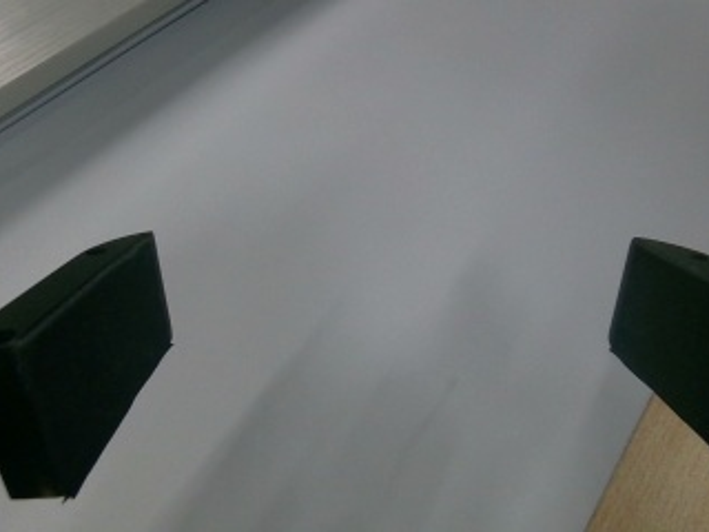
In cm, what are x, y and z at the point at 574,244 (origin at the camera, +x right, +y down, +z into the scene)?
(7.3, -0.7, 15.8)

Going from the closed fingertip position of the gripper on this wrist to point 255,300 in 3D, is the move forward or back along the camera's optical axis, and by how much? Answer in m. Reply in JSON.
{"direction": "forward", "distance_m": 0.037}

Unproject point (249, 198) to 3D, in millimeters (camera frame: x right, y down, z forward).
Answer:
(-37, -24, 170)

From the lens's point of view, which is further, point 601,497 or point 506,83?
point 506,83

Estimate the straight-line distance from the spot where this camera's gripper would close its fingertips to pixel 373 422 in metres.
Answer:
0.044

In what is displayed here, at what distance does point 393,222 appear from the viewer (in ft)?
0.536

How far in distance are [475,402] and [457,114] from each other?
0.114 m

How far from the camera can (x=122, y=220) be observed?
0.166m

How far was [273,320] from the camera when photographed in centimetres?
14.5

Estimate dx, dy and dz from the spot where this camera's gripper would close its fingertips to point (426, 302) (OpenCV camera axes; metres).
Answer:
(0.012, 0.009, 0.036)

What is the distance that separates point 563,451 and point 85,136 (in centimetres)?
19.8

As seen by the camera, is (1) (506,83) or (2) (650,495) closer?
(2) (650,495)

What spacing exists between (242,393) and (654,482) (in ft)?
0.369

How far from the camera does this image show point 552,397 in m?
0.132

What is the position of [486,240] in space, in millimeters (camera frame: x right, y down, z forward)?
(44, -8, 159)

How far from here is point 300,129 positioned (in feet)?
0.615

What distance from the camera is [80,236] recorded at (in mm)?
163

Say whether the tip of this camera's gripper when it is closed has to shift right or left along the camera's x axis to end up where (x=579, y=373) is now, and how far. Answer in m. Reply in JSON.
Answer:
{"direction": "right", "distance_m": 0.053}

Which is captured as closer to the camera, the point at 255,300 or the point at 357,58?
the point at 255,300

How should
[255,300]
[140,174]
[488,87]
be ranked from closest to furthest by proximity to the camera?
[255,300] < [140,174] < [488,87]

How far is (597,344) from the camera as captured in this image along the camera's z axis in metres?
0.140

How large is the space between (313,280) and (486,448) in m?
0.070

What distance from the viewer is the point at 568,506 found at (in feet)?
0.386

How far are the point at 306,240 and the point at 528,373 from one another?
8.0 centimetres

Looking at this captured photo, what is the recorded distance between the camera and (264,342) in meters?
0.142

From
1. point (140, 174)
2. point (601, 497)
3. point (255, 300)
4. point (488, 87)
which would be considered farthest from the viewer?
point (488, 87)

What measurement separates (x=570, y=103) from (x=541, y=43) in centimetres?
3.9
